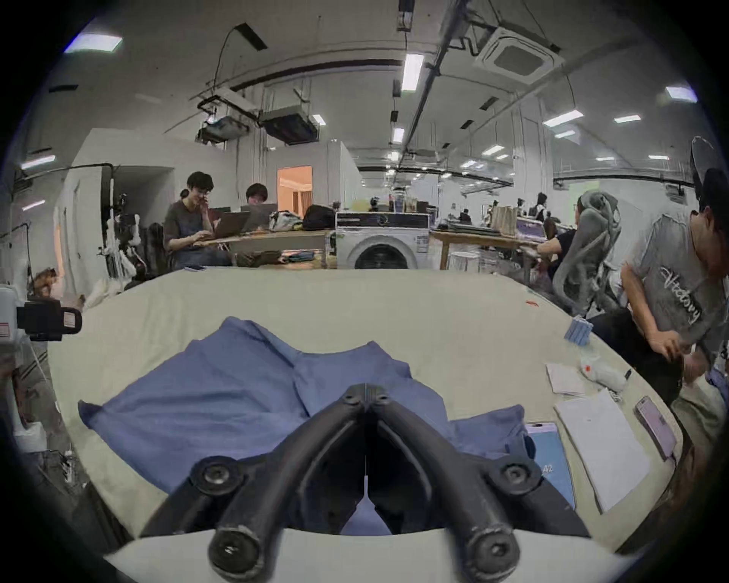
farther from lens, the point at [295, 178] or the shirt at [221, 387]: the point at [295, 178]
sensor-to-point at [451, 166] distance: 694 cm
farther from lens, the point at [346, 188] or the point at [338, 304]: the point at [346, 188]
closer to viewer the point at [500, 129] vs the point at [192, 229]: the point at [192, 229]
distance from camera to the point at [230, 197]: 494 cm
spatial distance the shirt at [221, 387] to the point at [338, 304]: 40 cm
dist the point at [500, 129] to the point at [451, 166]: 252 cm
